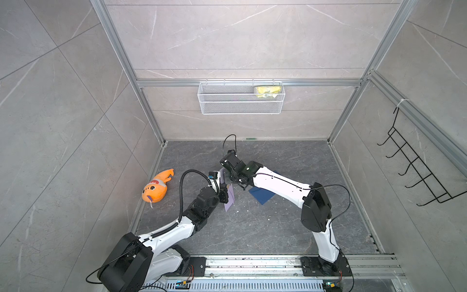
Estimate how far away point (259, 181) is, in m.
0.591
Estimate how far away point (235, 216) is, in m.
0.897
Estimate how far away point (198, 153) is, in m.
1.165
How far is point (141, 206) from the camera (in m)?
0.983
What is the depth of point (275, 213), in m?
0.903
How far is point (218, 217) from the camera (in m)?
0.892
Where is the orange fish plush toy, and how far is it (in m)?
(154, 191), 0.883 m
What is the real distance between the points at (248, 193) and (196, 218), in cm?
40.7
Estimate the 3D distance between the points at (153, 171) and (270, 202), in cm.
75.2
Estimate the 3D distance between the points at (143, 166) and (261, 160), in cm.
70.6
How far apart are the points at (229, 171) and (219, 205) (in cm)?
31.6
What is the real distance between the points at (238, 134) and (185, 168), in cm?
41.8
